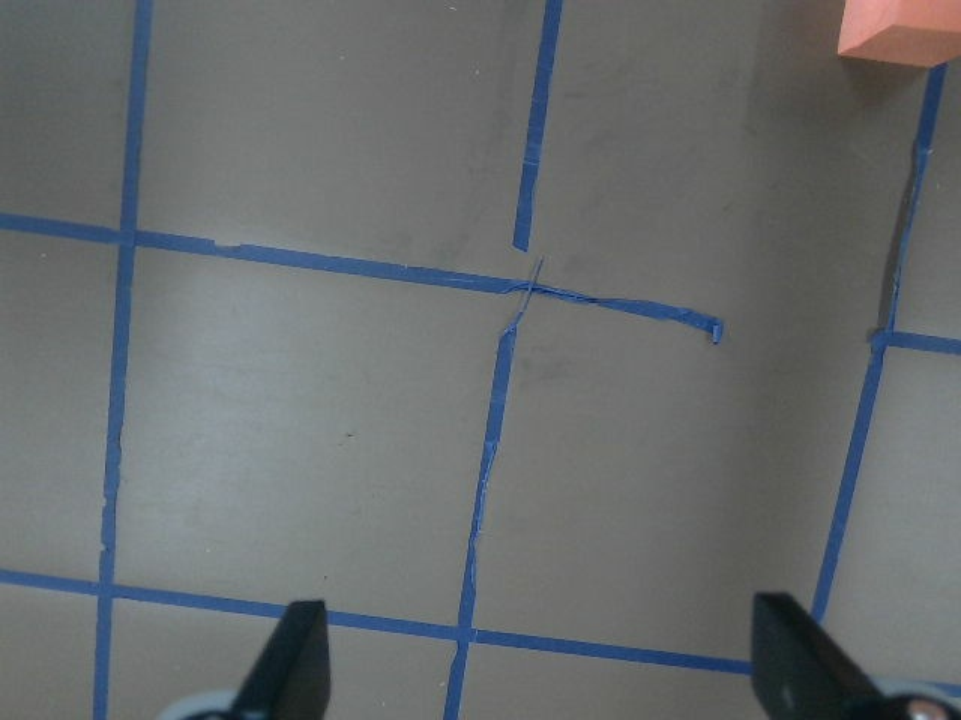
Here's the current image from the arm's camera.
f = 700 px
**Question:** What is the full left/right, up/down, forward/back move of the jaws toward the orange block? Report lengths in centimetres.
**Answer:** 20.4 right, then 21.2 up, then 23.4 forward

